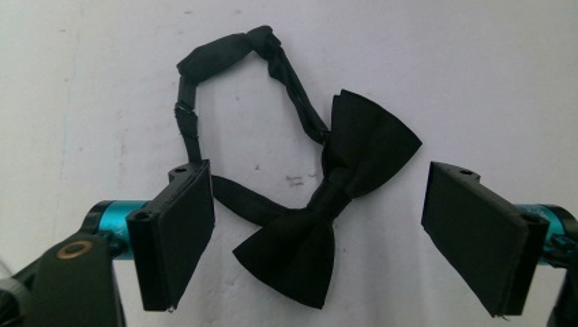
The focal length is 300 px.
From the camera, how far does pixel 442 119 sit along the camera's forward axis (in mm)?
153

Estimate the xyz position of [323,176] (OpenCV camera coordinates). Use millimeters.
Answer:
(16, 6, 141)

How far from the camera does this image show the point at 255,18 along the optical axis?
0.179 m

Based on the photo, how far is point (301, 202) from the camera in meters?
0.152

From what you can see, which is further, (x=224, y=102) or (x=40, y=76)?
(x=40, y=76)

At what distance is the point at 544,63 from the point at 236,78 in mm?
165

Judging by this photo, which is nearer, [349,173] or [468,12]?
[349,173]

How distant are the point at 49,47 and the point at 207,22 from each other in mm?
110

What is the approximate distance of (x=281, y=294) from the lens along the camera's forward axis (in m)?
0.144

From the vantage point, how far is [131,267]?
15.4 cm

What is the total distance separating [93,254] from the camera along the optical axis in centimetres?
5.9

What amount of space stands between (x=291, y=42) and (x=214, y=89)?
52 mm

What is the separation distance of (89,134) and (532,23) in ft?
0.848

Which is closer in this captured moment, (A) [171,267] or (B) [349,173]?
(A) [171,267]

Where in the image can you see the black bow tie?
(327,210)

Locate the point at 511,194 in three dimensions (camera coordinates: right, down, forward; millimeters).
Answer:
(107, 15, 141)

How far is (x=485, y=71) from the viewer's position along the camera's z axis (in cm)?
15.5

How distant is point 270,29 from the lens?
162mm
